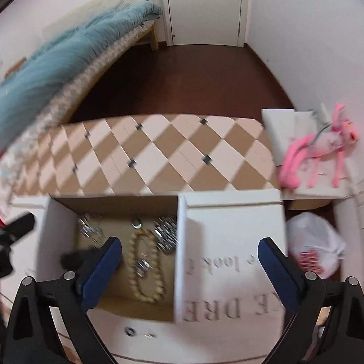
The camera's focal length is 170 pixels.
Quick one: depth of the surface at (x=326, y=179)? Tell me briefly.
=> About 49.4 cm.
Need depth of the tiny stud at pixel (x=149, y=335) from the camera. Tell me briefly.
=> Maybe 15.5 cm.
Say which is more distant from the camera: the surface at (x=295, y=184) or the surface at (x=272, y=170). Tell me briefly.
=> That's the surface at (x=295, y=184).
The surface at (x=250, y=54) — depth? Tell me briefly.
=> Roughly 146.9 cm from the viewpoint.
